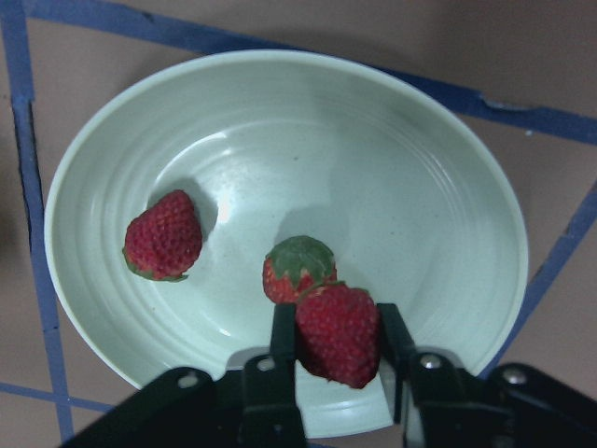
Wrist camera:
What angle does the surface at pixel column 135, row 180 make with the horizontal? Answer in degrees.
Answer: 26 deg.
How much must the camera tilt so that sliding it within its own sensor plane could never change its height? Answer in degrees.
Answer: 33 deg.
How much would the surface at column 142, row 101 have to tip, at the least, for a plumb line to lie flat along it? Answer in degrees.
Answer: 45 deg.
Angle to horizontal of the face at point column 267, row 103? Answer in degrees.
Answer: 28 deg.
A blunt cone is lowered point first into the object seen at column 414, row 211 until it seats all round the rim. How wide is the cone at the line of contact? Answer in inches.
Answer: 7.1 inches.
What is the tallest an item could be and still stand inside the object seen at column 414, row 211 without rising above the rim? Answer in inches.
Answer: 0.8 inches.
